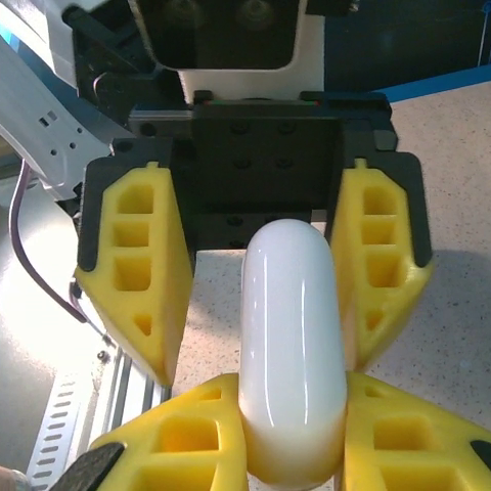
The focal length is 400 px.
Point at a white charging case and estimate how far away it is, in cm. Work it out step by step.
Position in the image: (291, 307)
Endpoints: (240, 353), (344, 353)
Size in pixels = 344 - 240 = 104 px
True size ≈ 2.1 cm
Distance from the camera = focal length × true size / size in pixels = 400 × 2.1 / 104 = 8.1 cm
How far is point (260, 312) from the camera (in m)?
0.083
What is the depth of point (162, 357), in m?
0.106
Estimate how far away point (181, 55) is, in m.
0.114
